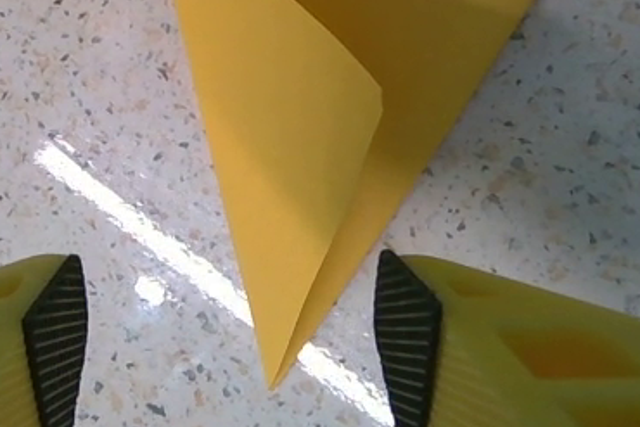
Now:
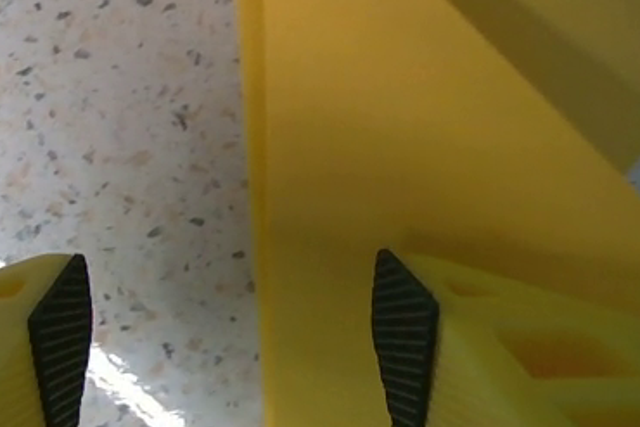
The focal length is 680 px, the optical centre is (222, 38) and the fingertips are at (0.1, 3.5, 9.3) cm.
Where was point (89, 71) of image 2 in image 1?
[102, 50]
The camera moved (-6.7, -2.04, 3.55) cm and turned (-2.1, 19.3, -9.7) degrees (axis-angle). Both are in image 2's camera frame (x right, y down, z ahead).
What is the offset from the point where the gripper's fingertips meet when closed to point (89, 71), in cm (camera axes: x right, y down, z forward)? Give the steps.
Match in image 1: (102, 50)
Lens distortion: small
Without the rotation = (102, 50) rotated by (2.1, -19.3, 9.7) degrees = (-157, -19)
Parallax in x = -157 - 89 = -246 px
Pixels from centre = -157 - 222 = -379 px
Depth = (focal length × move right - pixels from centre × move ahead) / parallax = (680 × (-6.7) - (-379) × 3.55) / (-246) = (-4556 - (-1345.45)) / (-246) = -3210.55 / (-246) = 13.1 cm
Right of the camera = (x - centre x) × depth / focal length = (89 - 222) × 13.1 / 680 = -2.6 cm
Down from the camera = (y - centre y) × depth / focal length = (71 - 38) × 13.1 / 680 = 0.6 cm
From the fingertips = (right, down, depth) - fingertips = (-2.6, 0.6, 13.1) - (0.1, 3.5, 9.3) = (-2.7, -2.9, 3.8) cm
Between the fingers? no
